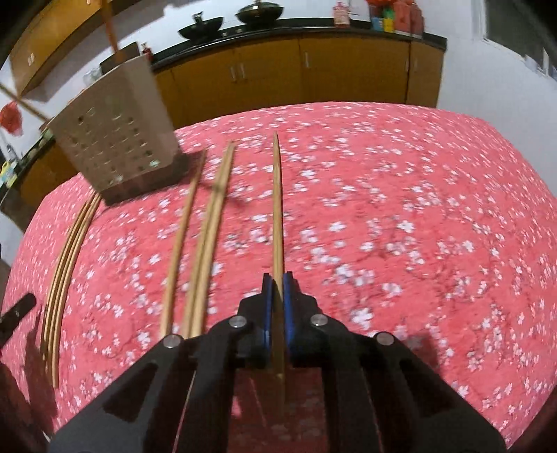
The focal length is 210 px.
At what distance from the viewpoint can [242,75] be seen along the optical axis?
1011 millimetres

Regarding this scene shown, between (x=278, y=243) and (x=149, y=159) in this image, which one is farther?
(x=149, y=159)

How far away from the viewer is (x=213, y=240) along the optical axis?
157 millimetres

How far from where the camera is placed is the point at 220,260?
5.79 inches

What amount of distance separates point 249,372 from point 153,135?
0.209m

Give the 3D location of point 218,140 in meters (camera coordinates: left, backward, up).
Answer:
(0.077, -0.256, 0.113)

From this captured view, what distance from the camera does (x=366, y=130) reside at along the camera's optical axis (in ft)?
0.780

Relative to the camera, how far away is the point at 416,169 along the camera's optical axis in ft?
0.600

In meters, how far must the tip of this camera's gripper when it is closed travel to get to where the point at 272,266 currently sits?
0.016

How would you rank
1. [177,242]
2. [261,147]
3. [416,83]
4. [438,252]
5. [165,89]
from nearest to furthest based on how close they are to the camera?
1. [438,252]
2. [177,242]
3. [261,147]
4. [165,89]
5. [416,83]

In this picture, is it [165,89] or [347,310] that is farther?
[165,89]

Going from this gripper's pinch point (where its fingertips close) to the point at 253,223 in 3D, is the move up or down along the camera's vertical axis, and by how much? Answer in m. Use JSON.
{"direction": "up", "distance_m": 0.039}

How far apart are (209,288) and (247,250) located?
38 millimetres

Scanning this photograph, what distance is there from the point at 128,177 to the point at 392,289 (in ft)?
0.889

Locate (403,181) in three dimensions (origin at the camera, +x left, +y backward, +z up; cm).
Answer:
(-11.8, -17.3, 4.3)

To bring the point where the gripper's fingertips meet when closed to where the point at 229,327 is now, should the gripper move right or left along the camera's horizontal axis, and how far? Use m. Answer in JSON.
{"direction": "left", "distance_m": 0.019}

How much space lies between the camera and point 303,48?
91.2 cm

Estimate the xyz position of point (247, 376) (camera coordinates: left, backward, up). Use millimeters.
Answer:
(17, -97, -83)

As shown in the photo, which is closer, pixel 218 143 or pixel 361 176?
pixel 361 176

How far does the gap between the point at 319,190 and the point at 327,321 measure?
12.2cm

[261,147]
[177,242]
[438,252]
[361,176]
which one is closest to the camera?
[438,252]

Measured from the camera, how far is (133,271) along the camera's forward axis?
14.9cm

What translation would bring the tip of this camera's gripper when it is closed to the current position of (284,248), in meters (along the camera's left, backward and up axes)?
(-0.004, -0.018, 0.022)

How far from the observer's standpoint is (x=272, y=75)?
3.402ft

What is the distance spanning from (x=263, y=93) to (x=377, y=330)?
1.354 meters

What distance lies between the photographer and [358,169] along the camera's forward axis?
189mm

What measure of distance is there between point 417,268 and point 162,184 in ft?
0.834
